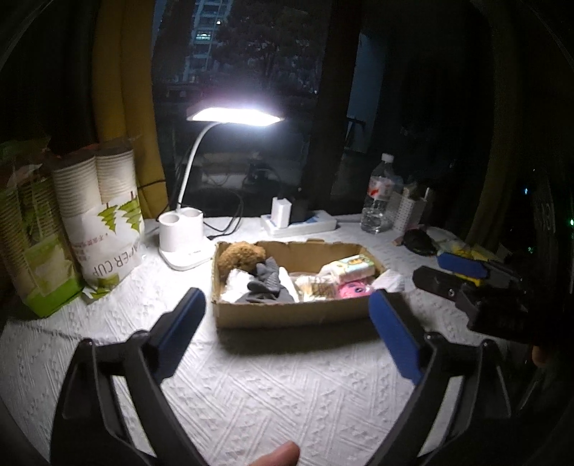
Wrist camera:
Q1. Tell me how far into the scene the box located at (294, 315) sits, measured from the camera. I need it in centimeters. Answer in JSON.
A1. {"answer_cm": 26.7}

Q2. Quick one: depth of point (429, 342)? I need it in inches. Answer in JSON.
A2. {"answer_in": 2.5}

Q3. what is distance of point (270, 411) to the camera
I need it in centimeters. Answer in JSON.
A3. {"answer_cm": 17.8}

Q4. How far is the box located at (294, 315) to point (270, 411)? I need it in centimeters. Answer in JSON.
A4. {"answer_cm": 12.7}

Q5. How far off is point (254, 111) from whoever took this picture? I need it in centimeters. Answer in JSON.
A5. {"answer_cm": 24.4}

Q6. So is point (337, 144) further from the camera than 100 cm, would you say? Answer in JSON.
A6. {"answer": false}

